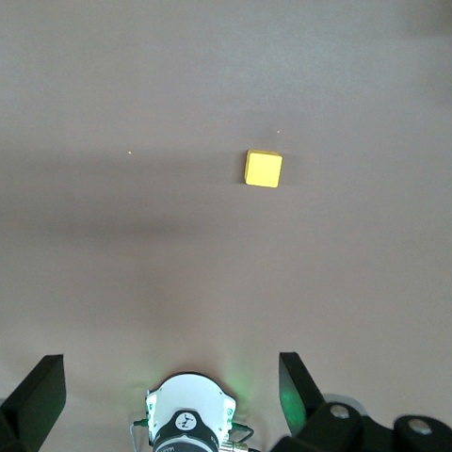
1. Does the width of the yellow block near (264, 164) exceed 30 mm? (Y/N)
Y.
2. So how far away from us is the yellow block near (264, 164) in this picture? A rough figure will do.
56 cm.
